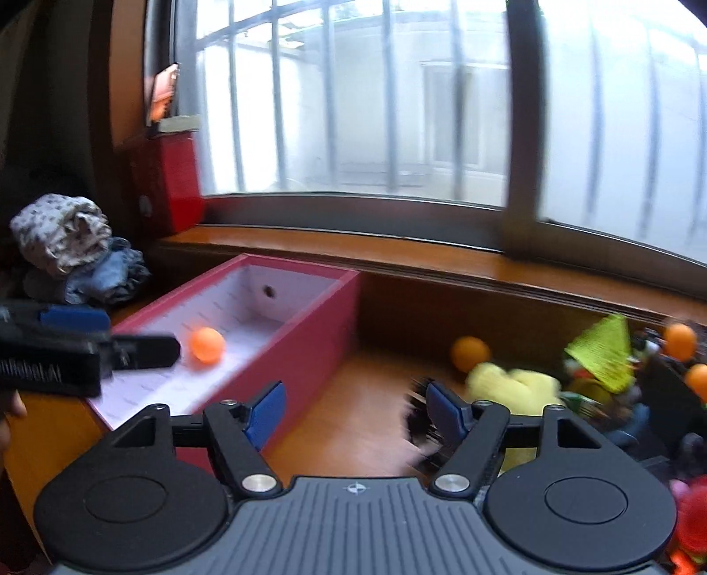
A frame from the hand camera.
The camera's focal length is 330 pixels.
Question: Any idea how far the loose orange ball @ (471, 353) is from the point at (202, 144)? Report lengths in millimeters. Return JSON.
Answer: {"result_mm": 730}

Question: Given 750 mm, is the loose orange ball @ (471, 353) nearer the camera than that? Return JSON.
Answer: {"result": true}

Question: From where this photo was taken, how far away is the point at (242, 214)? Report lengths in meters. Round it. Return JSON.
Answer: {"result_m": 0.58}

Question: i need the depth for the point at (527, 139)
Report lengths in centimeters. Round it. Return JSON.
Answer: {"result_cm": 31}

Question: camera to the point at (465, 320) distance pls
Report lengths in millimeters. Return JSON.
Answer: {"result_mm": 340}

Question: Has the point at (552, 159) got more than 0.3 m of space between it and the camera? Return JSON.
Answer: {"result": true}

